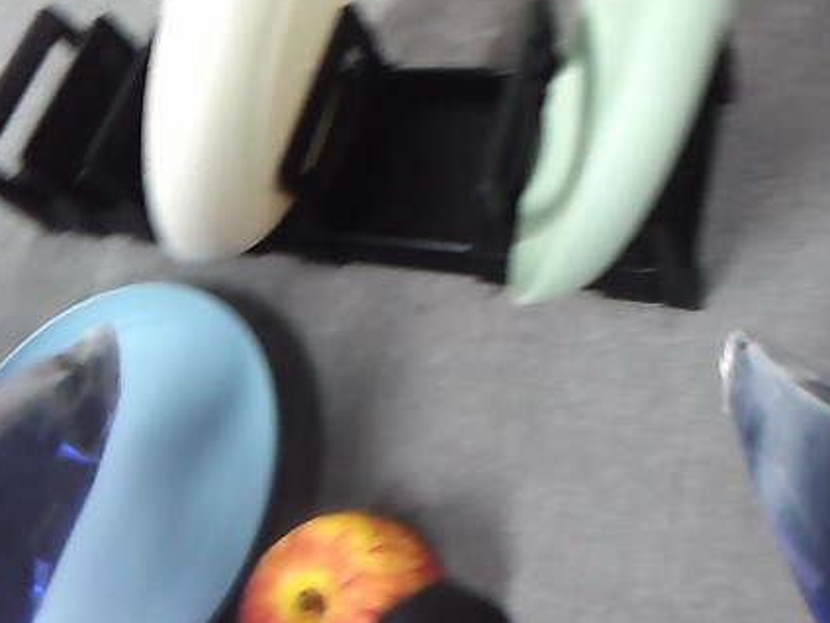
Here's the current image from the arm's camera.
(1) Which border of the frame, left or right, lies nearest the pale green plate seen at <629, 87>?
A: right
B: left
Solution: A
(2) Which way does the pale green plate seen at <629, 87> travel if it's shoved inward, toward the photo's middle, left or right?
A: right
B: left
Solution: B
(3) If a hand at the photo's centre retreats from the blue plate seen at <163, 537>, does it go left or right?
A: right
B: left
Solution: A
